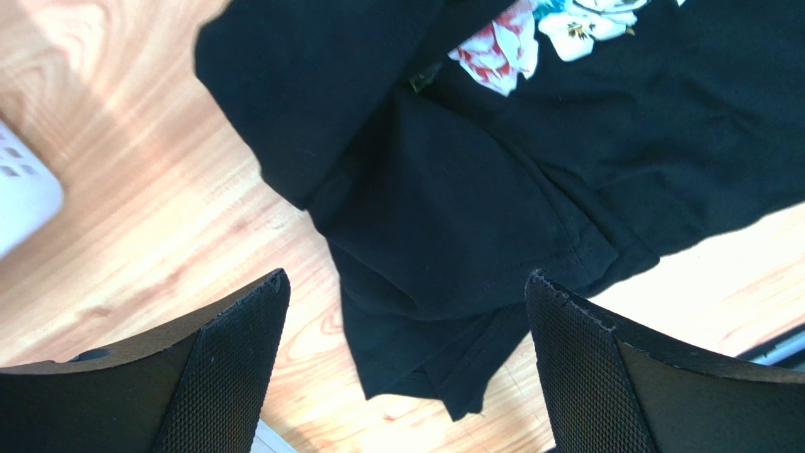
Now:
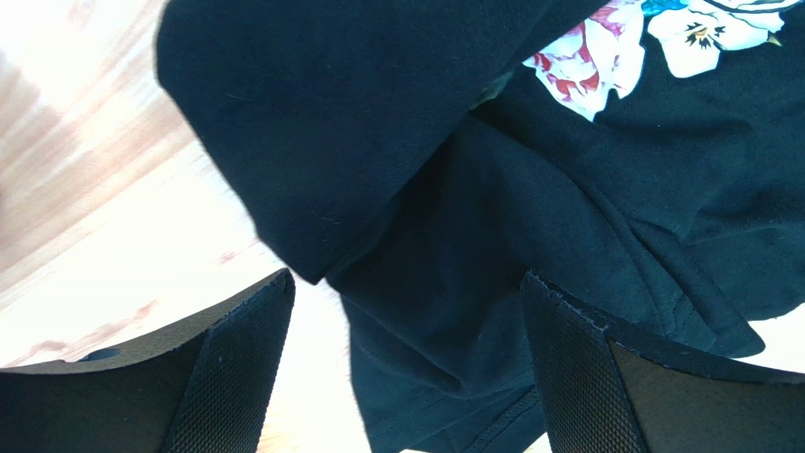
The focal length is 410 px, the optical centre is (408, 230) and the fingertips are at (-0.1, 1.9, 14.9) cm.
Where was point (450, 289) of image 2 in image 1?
[408, 223]
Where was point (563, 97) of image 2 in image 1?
[482, 79]
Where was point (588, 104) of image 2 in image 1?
[503, 84]
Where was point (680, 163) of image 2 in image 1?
[577, 123]
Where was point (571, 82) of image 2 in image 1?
[489, 69]
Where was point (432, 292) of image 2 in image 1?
[393, 227]
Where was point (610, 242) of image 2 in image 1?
[523, 178]
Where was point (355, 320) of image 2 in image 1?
[341, 266]
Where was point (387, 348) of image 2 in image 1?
[364, 281]
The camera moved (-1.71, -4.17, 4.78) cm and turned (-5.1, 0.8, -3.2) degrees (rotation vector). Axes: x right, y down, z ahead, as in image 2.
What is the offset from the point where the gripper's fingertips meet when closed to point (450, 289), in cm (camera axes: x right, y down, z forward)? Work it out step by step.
Match in image 1: (408, 223)
Lens distortion: small
Without the rotation = (408, 223) rotated by (5.1, -0.8, 3.2) degrees = (404, 186)
Shift in y = 186 - 289 = -103 px
Pixels from centre = 186 - 230 = -44 px
Depth = (focal length · move down - pixels from centre · move ahead) / shift = (410 · (-4.17) - (-44) · 4.78) / (-103) = (-1709.7 - (-210.32)) / (-103) = -1499.38 / (-103) = 14.6 cm
Right of the camera = (x - centre x) · depth / focal length = (450 - 408) · 14.6 / 410 = 1.5 cm
Down from the camera = (y - centre y) · depth / focal length = (289 - 230) · 14.6 / 410 = 2.1 cm
Offset = (right, down, depth) - fingertips = (1.5, 2.1, 14.6) - (-0.1, 1.9, 14.9) = (1.6, 0.2, -0.3) cm
Is that point where the fingertips would close? yes
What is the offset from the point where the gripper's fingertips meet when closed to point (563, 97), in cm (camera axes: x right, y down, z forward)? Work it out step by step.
Match in image 1: (482, 79)
Lens distortion: small
Without the rotation = (482, 79) rotated by (5.1, -0.8, 3.2) degrees = (488, 41)
Shift in x = 488 - 563 = -75 px
Pixels from centre = 488 - 408 = 80 px
Depth = (focal length · move right - pixels from centre · move ahead) / shift = (410 · (-1.71) - 80 · 4.78) / (-75) = (-701.1 - 382.4) / (-75) = -1083.5 / (-75) = 14.4 cm
Right of the camera = (x - centre x) · depth / focal length = (563 - 408) · 14.4 / 410 = 5.4 cm
Down from the camera = (y - centre y) · depth / focal length = (97 - 230) · 14.4 / 410 = -4.7 cm
Offset = (right, down, depth) - fingertips = (5.4, -4.7, 14.4) - (-0.1, 1.9, 14.9) = (5.5, -6.6, -0.5) cm
Is that point where the fingertips would close? no
